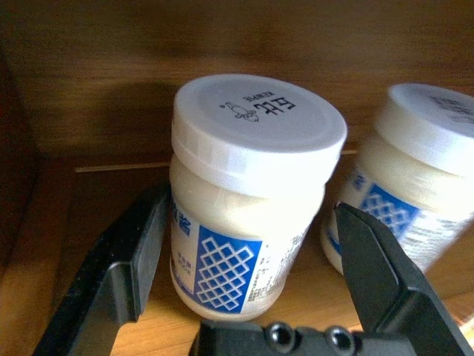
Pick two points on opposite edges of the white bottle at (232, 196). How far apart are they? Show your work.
Actual size ≈ 5.1 cm
Edge pixels: (172, 194), (320, 201)
Size in the image = √((320 − 172)² + (201 − 194)²) = 148 px
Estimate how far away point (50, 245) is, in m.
0.15
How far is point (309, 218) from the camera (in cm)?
10.2
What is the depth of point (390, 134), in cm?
11.7
